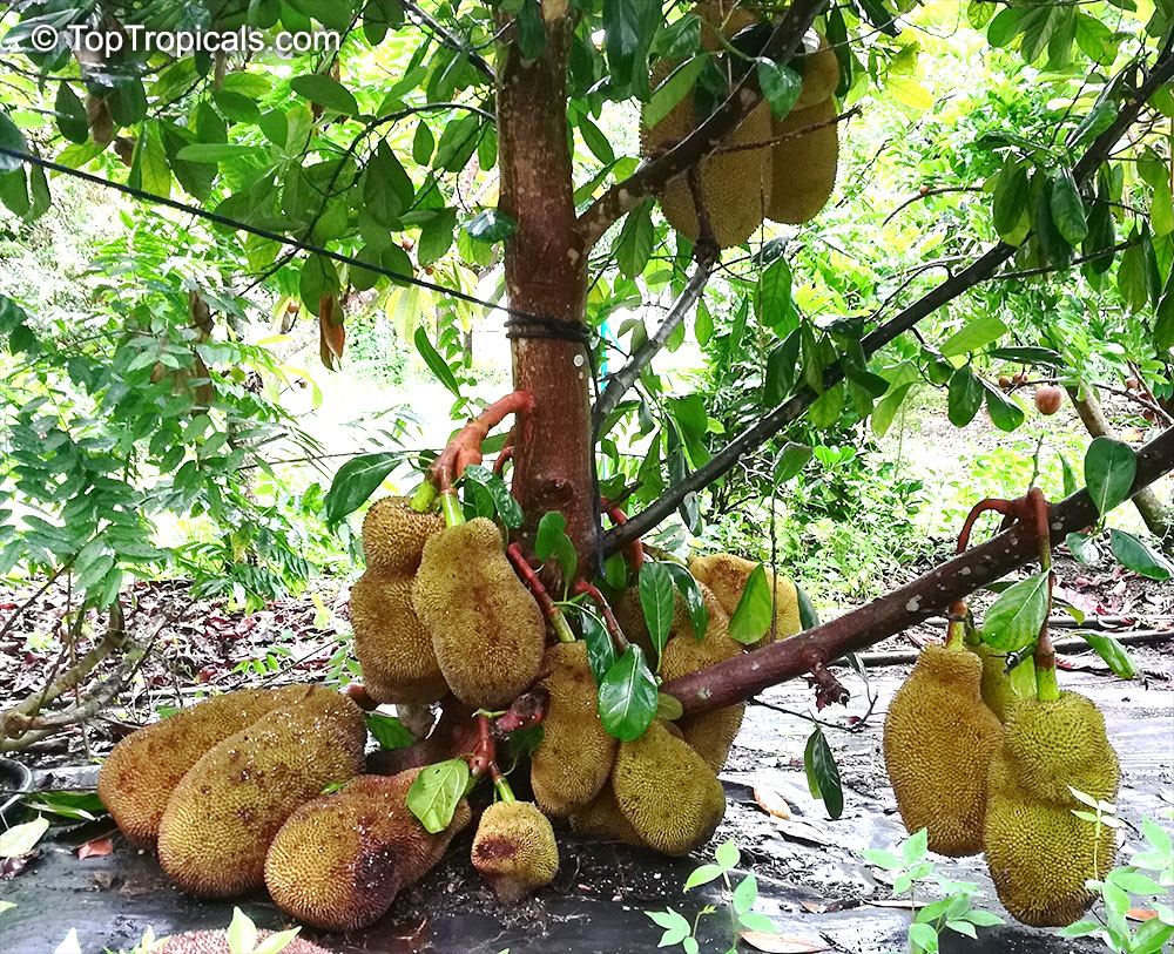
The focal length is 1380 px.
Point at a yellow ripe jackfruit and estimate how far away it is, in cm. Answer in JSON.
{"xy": [257, 790], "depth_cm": 228.8}
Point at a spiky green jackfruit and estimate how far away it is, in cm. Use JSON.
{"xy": [943, 749], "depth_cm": 220.1}
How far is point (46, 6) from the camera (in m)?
1.97
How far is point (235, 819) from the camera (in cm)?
225.1
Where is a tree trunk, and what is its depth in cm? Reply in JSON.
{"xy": [548, 291], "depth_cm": 248.6}
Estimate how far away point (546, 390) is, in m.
2.51
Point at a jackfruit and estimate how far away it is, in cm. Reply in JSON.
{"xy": [173, 756], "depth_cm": 242.2}
